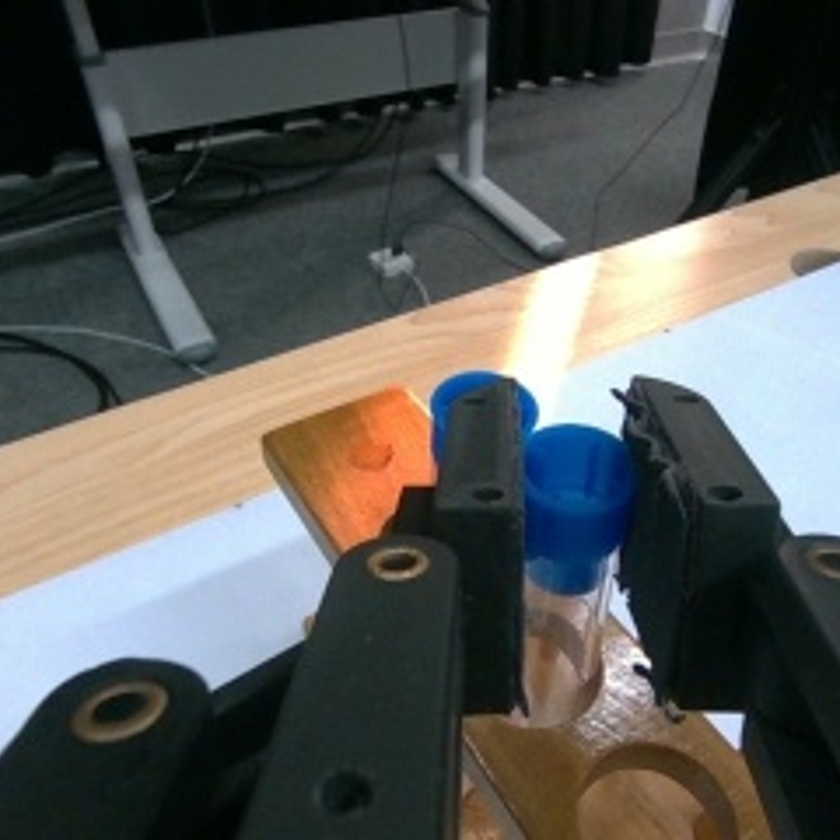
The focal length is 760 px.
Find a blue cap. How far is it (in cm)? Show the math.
Location: (579, 470)
Edge pixels: (581, 425), (581, 593)
Size in the image = 593 - 425 = 168 px
Actual size ≈ 2.1 cm
Depth = focal length · actual size / size in the image = 760 · 2.1 / 168 = 9.5 cm
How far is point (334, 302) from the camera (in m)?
1.450
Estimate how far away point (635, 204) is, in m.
1.808
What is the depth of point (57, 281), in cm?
146.1
